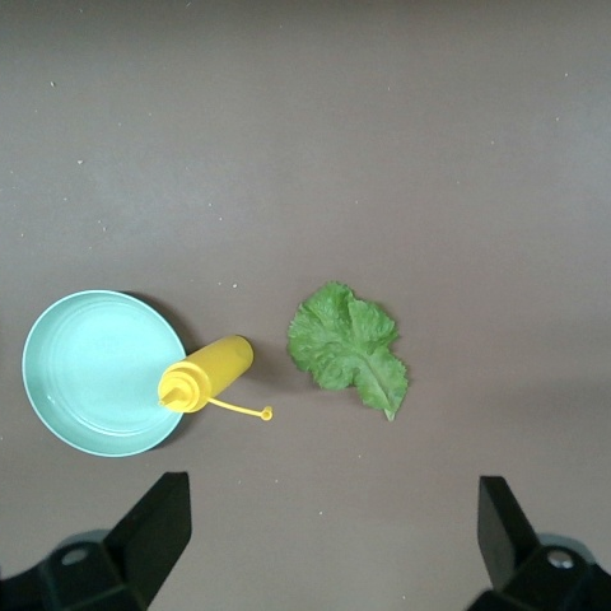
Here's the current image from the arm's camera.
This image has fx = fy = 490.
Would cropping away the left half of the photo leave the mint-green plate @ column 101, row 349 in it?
No
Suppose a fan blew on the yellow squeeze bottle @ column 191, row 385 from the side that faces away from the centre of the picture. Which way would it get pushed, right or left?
Right
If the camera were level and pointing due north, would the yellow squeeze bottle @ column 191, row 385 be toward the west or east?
West
